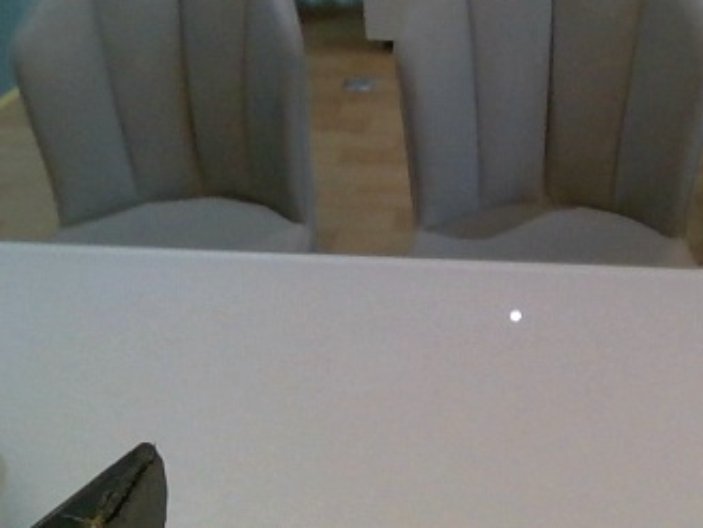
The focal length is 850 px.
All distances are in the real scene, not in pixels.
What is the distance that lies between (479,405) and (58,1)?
1.009 metres

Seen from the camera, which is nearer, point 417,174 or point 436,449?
point 436,449

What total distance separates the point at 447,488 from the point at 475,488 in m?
0.019

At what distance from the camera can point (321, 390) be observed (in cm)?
66.5

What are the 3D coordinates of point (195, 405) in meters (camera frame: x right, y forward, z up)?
(-0.117, 0.662, -0.108)

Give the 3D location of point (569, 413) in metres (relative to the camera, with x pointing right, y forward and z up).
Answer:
(0.163, 0.619, -0.112)

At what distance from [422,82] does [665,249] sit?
0.442m

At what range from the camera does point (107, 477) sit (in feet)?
0.309

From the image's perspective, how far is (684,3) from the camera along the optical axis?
3.605ft

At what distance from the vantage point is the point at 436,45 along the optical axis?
118.2 cm

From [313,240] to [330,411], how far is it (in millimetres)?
831

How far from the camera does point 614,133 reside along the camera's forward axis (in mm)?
1245

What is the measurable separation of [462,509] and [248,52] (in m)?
0.927

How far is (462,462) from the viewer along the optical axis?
0.584 m

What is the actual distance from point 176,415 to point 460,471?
0.725 ft

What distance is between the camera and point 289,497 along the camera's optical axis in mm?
567

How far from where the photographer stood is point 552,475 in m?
0.565

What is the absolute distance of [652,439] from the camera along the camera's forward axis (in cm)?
58.7

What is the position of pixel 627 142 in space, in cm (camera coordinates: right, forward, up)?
(40.9, 123.2, 18.1)
